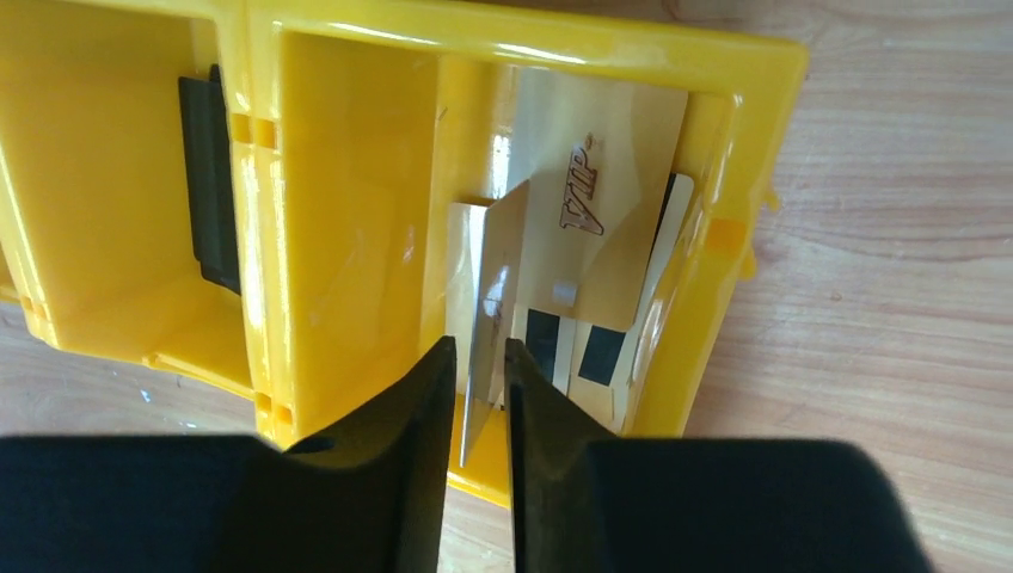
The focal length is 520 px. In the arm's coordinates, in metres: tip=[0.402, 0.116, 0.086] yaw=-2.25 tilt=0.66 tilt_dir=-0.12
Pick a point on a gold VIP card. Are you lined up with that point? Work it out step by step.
Gold VIP card: pixel (597, 202)
Going straight down, the gripper lands at: (537, 296)
Error right in the image ≈ 0.021 m
Error up in the image ≈ 0.038 m
Image right, in the arm's axes = (cos(yaw), sin(yaw)) = (cos(-2.25), sin(-2.25)) = (-0.628, -0.778)
Image up, in the arm's axes = (-sin(yaw), cos(yaw)) = (0.778, -0.628)
Move = error right × image right + error up × image up = 0.021 × (-0.628, -0.778) + 0.038 × (0.778, -0.628) = (0.016, -0.040) m
Target = tip + move = (0.402, 0.116) + (0.016, -0.040) = (0.418, 0.076) m
Distance to move = √(0.016² + (-0.040)²) = 0.043 m
Lined up (within 0.02 m)? 0.043 ≥ 0.02, so no
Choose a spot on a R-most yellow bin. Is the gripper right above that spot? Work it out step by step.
R-most yellow bin: pixel (729, 180)
Going straight down, the gripper lands at: (537, 296)
Error right in the image ≈ 0.059 m
Error up in the image ≈ 0.054 m
Image right, in the arm's axes = (cos(yaw), sin(yaw)) = (cos(-2.25), sin(-2.25)) = (-0.628, -0.778)
Image up, in the arm's axes = (-sin(yaw), cos(yaw)) = (0.778, -0.628)
Move = error right × image right + error up × image up = 0.059 × (-0.628, -0.778) + 0.054 × (0.778, -0.628) = (0.005, -0.080) m
Target = tip + move = (0.402, 0.116) + (0.005, -0.080) = (0.407, 0.036) m
Distance to move = √(0.005² + (-0.080)²) = 0.080 m
Lined up (within 0.02 m)? 0.080 ≥ 0.02, so no
